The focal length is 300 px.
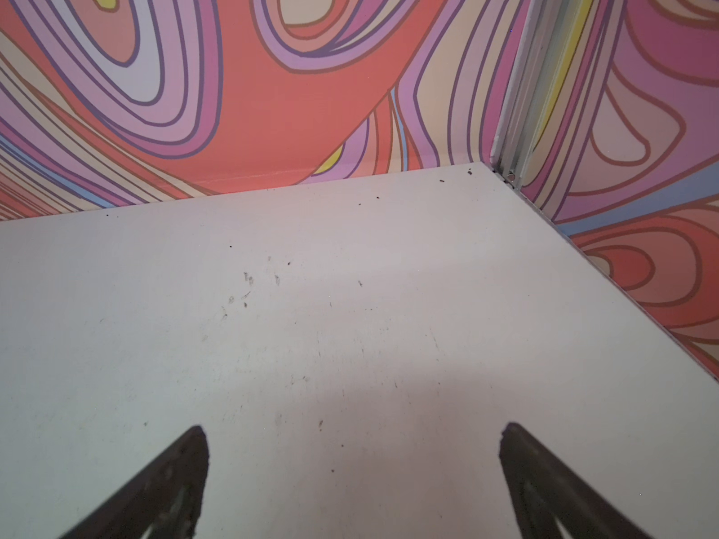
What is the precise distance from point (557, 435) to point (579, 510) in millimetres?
130

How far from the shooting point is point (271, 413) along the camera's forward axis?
187 mm

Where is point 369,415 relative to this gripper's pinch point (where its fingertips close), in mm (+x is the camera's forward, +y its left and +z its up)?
(90, -6, -33)

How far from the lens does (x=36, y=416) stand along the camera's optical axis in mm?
190

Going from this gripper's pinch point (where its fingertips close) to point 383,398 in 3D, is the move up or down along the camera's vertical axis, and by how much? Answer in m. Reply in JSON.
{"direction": "down", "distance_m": 0.026}

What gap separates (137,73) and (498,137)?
44.5 cm

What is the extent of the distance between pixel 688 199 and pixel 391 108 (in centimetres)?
29.8

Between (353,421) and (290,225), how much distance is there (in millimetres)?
211

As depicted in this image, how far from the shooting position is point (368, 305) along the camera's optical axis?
0.246 meters

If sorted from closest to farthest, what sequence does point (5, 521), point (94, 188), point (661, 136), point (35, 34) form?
point (5, 521)
point (661, 136)
point (35, 34)
point (94, 188)

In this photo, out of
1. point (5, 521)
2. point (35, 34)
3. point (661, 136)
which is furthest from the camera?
point (35, 34)

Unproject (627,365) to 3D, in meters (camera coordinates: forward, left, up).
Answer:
(0.203, -0.179, -0.060)

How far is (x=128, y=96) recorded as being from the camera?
1.083 ft

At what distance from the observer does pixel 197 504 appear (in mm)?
82

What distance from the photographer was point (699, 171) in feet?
0.794

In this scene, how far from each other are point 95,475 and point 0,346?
15.4 cm

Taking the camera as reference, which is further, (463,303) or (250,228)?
(250,228)

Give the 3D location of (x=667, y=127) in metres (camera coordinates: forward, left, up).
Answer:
(0.258, -0.261, 0.112)

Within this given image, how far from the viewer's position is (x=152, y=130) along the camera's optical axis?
1.161ft

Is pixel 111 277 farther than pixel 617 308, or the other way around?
pixel 111 277

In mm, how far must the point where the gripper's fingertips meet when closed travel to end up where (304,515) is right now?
90

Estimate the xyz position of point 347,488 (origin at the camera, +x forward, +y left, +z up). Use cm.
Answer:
(15.8, 0.6, -10.7)

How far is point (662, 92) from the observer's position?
0.844 ft

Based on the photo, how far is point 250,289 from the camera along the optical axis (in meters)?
0.265

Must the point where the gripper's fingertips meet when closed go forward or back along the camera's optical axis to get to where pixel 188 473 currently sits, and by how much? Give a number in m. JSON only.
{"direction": "back", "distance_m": 0.018}

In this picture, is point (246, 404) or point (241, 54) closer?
point (246, 404)

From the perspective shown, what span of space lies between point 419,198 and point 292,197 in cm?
15.6
